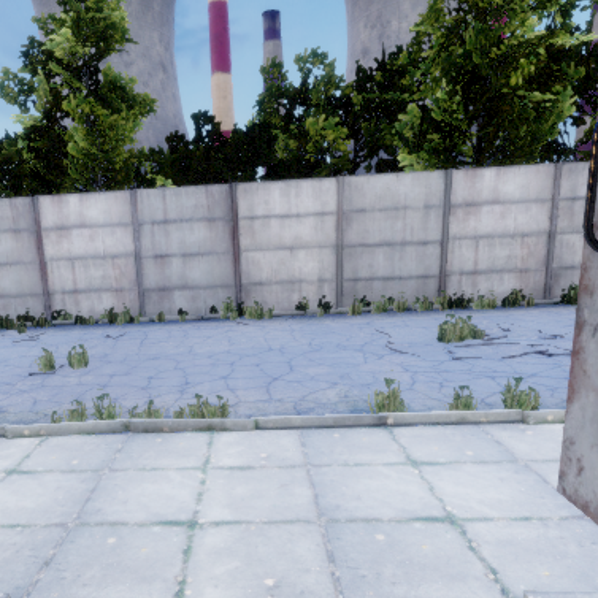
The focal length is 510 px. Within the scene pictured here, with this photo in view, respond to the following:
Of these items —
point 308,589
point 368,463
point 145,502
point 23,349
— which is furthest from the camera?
point 23,349

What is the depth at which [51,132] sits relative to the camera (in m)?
15.8

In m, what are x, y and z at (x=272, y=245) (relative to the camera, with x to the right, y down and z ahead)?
(-0.87, -1.46, 14.79)

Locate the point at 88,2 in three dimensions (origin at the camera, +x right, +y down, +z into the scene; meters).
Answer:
(-6.71, -9.17, 16.28)

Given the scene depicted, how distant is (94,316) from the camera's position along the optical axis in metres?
14.6

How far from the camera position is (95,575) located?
3070 millimetres

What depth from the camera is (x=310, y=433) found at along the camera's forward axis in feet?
18.6

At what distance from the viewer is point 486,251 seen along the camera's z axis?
50.9 ft

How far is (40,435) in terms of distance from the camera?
5.51 metres

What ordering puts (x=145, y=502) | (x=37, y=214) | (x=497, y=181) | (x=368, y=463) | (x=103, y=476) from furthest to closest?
(x=497, y=181) → (x=37, y=214) → (x=368, y=463) → (x=103, y=476) → (x=145, y=502)

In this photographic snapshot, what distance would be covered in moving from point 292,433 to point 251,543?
2188 millimetres

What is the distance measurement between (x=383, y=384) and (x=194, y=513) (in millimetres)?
4285

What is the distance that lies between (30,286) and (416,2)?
8180cm

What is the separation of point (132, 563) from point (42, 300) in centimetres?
1319

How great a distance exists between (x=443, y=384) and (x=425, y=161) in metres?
12.2

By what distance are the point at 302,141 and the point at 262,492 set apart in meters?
19.5

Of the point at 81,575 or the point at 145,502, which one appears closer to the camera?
the point at 81,575

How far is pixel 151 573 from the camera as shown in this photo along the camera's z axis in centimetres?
312

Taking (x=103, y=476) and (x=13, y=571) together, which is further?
(x=103, y=476)

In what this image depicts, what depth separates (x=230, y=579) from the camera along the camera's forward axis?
3.10 metres

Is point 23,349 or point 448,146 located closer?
point 23,349

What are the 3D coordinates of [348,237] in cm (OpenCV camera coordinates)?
(125, -164, 1501)

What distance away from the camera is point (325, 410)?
6.51 m
